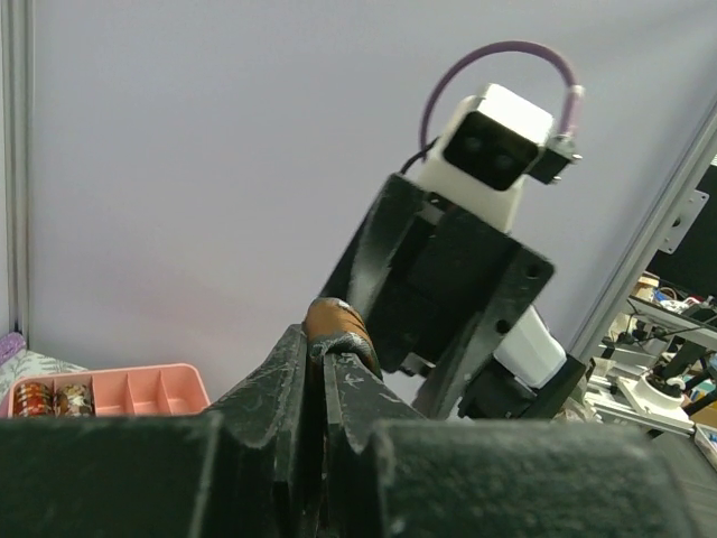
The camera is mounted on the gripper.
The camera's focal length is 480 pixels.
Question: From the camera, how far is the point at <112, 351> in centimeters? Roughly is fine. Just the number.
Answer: 94

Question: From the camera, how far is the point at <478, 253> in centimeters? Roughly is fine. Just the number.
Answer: 26

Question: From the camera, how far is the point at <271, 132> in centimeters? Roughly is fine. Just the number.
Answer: 77

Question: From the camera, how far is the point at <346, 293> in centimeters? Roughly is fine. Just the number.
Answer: 25

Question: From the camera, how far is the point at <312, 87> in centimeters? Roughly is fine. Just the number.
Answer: 74

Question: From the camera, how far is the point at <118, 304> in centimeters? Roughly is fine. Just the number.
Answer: 90

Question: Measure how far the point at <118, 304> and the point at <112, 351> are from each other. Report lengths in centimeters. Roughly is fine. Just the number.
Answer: 11

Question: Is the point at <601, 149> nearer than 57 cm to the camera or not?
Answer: no

